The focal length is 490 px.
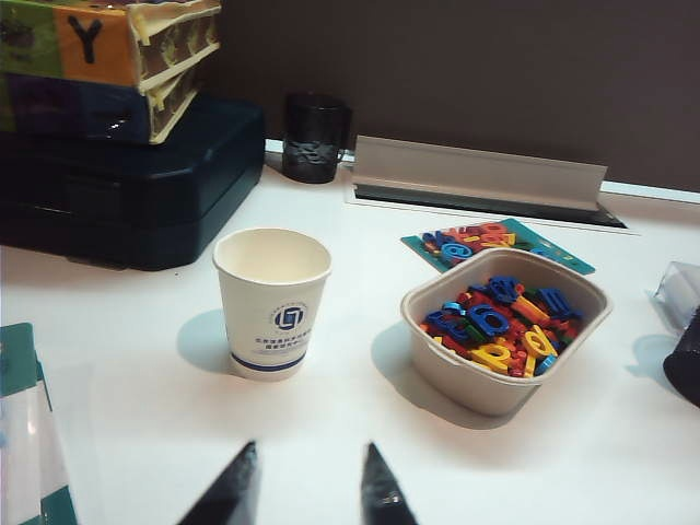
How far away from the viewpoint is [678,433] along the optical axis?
0.351 m

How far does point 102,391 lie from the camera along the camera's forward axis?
1.014 ft

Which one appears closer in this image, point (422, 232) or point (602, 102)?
point (422, 232)

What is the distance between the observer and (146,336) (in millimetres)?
358

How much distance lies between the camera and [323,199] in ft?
2.019

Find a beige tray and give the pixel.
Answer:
(429, 351)

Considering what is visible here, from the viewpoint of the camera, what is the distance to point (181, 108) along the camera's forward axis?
0.528 meters

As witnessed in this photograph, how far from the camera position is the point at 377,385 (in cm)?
34.8

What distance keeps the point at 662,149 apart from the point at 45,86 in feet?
2.585

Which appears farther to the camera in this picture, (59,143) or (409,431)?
(59,143)

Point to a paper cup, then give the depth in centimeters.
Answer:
(275,301), 29.3 centimeters

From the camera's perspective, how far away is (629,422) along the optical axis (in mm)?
354

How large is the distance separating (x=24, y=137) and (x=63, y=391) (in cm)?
22.7

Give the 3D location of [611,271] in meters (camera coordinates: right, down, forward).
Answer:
(0.281, 0.009, 0.556)

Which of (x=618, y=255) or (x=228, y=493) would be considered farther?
(x=618, y=255)

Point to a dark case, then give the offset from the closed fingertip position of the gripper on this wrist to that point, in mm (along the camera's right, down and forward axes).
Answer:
[131,186], offset (-167, -98, 292)

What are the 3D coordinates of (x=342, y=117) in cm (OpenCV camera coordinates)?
(-2.1, -19.0, 64.5)

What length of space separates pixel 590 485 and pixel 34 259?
45.0 cm

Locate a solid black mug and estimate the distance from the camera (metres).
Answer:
[314, 138], 0.628 metres

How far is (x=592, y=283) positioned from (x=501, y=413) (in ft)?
0.509

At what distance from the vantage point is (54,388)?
30.6 cm
